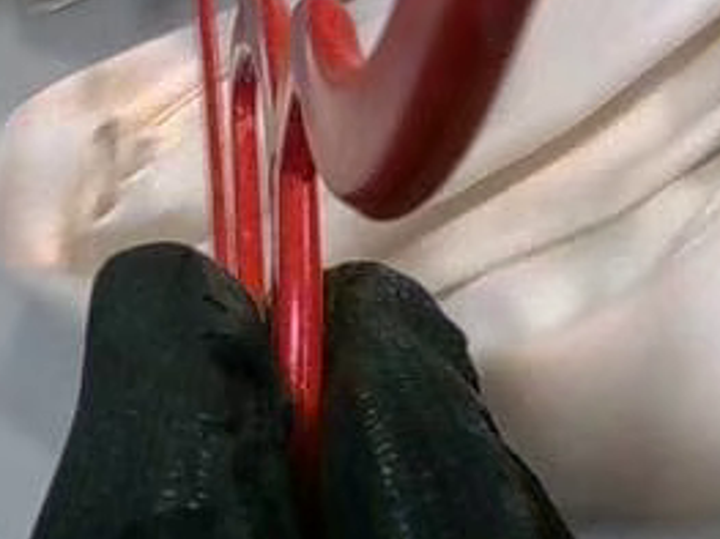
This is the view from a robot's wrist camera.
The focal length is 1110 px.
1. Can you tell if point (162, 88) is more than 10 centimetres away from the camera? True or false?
True
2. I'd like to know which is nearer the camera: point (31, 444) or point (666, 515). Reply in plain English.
Point (666, 515) is nearer the lens.
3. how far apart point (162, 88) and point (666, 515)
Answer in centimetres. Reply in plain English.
It's about 15.1 centimetres.
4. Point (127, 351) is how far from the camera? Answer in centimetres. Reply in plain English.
Estimated at 7.3 centimetres.
